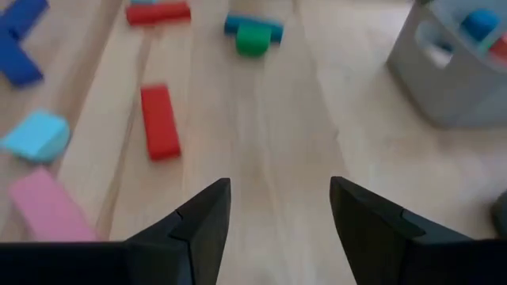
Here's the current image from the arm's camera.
How much should the end effector move right or left, up or down, and forward or back to get to the red bar seen at (143, 14)? (in cm)
left 14.3 cm, up 9.3 cm, forward 24.0 cm
In the gripper's own frame, what is the left/right and up/down move toward the block seen at (51, 214)? (in cm)
left 14.0 cm, down 4.3 cm
Forward gap along the gripper's pointing direction between gripper tips and the block seen at (51, 214)? (in cm)
around 3.9 cm
